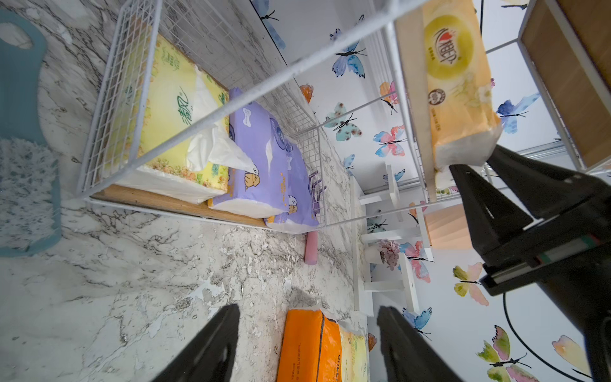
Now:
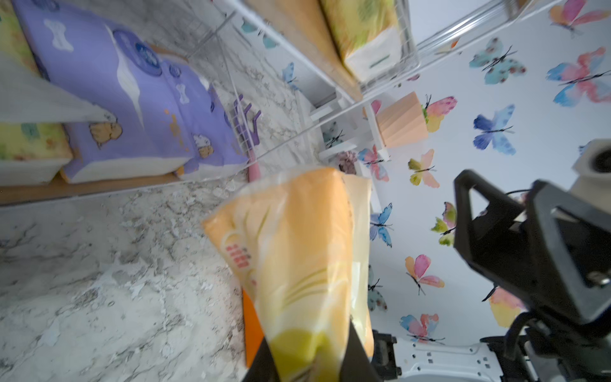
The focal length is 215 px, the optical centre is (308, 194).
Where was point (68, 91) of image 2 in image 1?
[243, 150]
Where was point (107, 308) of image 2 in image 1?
[191, 320]
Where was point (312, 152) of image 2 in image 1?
[356, 232]
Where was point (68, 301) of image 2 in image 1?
[173, 302]
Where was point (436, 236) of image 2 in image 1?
[485, 366]
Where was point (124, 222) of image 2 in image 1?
[222, 248]
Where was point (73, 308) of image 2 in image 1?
[173, 309]
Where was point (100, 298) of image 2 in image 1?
[190, 308]
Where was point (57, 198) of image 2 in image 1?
[195, 216]
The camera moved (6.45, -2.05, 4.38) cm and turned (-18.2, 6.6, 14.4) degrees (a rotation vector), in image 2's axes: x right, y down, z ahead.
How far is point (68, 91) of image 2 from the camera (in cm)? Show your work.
In image 1: (243, 150)
Lens distortion: small
Without the rotation = (243, 150) rotated by (18.2, -6.6, -14.4) degrees = (185, 93)
Disparity in x = 185 − 68 = 117 px
Pixels from centre = 185 − 308 = -123 px
Depth = (focal length × move right − pixels from centre × move ahead) ÷ disparity = (215 × 6.45 − (-123) × 4.38) ÷ 117 = (1386.75 − (-538.74)) ÷ 117 = 1925.49 ÷ 117 = 16.5 cm
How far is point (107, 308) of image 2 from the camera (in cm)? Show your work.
In image 1: (191, 320)
Lens distortion: small, but non-square pixels can throw off triangulation
Depth by eye ≈ 20.2 cm
